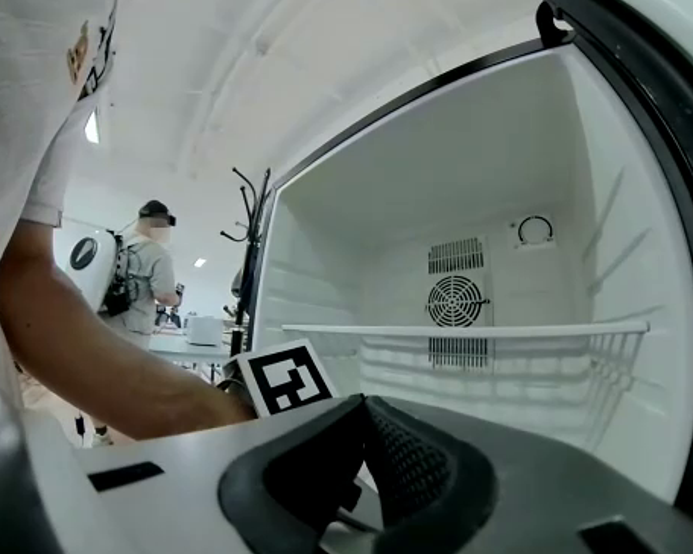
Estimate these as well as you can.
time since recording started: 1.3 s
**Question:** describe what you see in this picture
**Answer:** a gripper with dark jaws is held in front of an open, empty white fridge, with someone's arm on the left and a person wearing a cap and backpack further back in a bright room.

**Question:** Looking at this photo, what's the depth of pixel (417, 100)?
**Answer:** About 0.179 m from the camera.

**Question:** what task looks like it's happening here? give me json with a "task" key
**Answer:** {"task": "reaching a hand-held gripper toward an open, empty fridge"}

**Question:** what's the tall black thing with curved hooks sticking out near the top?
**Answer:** it looks like a coat rack.

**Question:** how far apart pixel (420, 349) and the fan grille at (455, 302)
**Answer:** Close to 0.095 m.

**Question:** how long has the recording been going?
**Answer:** 1.3 seconds

